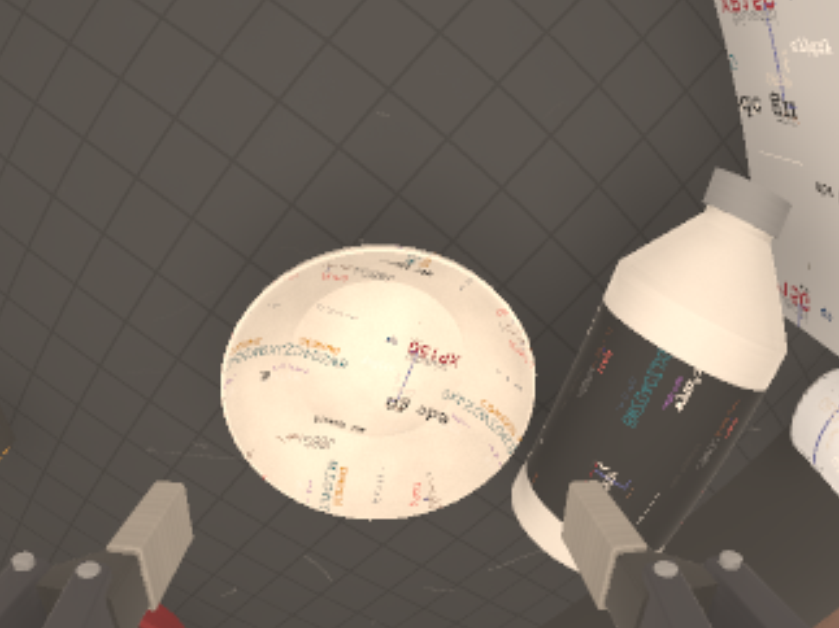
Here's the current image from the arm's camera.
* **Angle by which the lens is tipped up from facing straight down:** 23°
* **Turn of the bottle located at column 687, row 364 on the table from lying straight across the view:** 72°
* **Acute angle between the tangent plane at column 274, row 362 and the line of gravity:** 51°
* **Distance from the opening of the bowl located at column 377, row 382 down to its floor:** 1.1 in
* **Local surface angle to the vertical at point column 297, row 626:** 90°
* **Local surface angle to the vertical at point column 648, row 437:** 57°
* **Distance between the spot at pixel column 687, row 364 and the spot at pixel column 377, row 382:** 4.5 in
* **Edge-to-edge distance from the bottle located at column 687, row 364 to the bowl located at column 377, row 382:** 0.4 in
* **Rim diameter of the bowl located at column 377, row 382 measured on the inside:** 4.2 in
